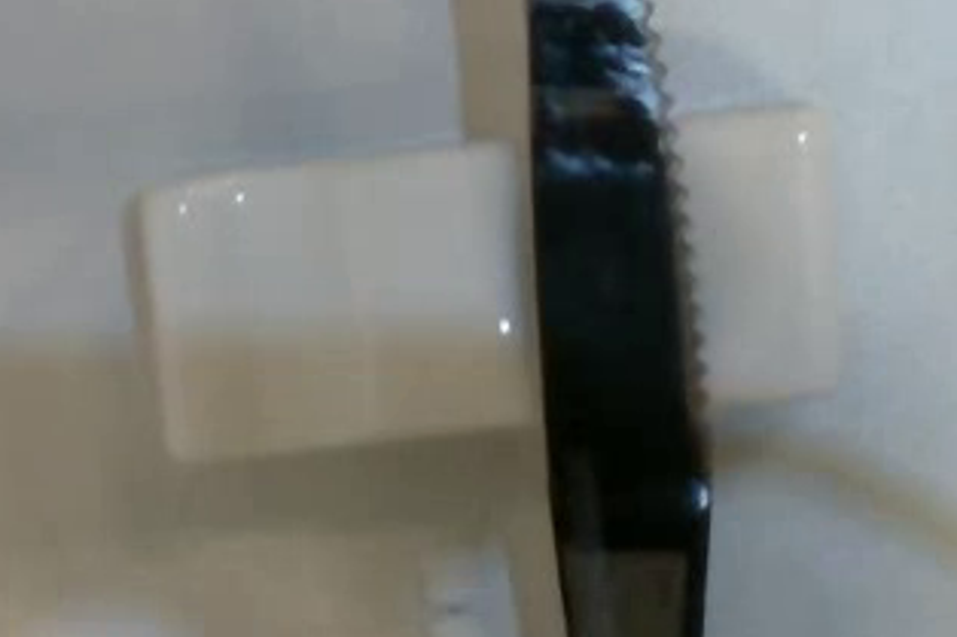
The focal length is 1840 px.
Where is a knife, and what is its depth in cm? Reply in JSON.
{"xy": [611, 236], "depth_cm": 19.0}
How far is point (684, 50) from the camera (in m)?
0.205
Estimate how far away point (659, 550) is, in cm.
19.5
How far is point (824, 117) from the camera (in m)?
0.200
